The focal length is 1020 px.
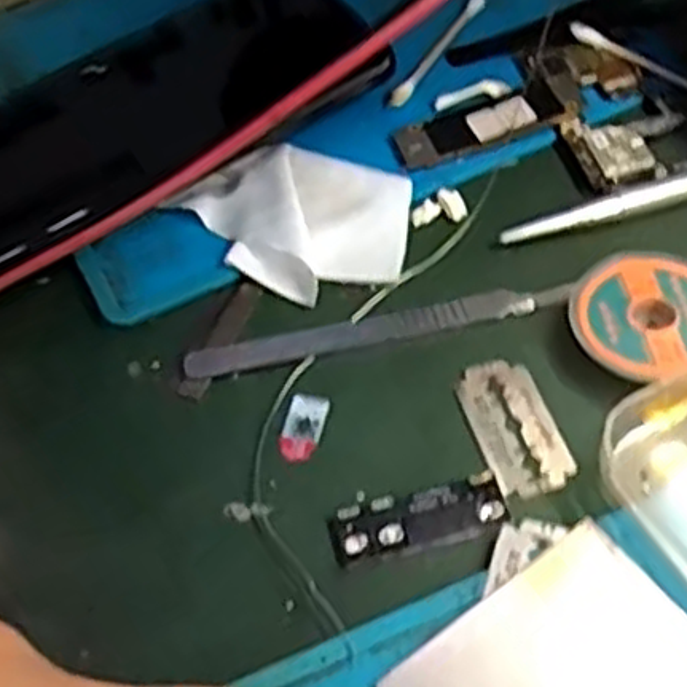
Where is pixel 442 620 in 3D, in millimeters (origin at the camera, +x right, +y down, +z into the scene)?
(24, 66, 245)

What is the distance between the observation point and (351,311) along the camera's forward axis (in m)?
0.307

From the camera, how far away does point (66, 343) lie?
0.312 meters

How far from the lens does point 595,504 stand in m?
0.258

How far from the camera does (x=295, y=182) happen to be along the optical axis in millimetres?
329

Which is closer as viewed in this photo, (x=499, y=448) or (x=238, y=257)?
(x=499, y=448)

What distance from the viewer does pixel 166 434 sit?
0.283 m

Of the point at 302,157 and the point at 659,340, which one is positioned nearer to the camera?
the point at 659,340

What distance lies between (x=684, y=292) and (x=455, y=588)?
10.9 cm

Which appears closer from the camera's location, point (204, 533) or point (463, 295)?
point (204, 533)

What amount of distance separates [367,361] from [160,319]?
0.212ft

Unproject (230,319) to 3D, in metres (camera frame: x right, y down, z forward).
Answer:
(-0.034, -0.007, 0.306)

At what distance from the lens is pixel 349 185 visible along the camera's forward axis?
0.331 meters

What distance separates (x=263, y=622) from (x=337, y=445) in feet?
0.176

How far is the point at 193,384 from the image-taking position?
29.4 centimetres

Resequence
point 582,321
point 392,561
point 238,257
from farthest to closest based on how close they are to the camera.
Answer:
1. point 238,257
2. point 582,321
3. point 392,561

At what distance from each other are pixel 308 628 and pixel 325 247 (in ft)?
0.397

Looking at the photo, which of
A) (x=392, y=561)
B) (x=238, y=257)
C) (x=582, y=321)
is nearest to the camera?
(x=392, y=561)

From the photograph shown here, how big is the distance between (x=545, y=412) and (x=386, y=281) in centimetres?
6.5

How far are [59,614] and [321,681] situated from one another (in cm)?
6.7

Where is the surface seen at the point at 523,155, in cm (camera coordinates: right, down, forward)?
(6.0, -6.3, 33.9)

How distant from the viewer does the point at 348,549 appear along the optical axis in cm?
25.8

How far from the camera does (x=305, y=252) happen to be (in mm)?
315
